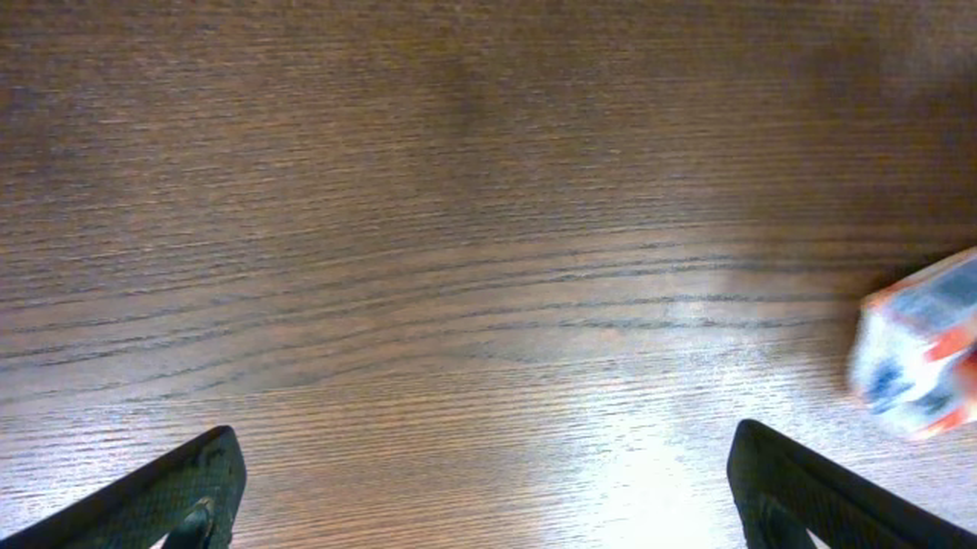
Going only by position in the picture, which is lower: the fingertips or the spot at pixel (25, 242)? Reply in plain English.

In the picture, the fingertips appear lower than the spot at pixel (25, 242).

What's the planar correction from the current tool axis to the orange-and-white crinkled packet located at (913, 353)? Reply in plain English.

Aligning the claw with the orange-and-white crinkled packet located at (913, 353) in the end effector's frame takes 15.7 cm right and 3.3 cm down.

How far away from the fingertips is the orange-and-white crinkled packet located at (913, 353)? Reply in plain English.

From the end effector fingertips to the orange-and-white crinkled packet located at (913, 353) it is 18.0 cm.

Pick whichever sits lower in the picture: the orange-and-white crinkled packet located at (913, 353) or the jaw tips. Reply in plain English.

The jaw tips are lower in the picture.

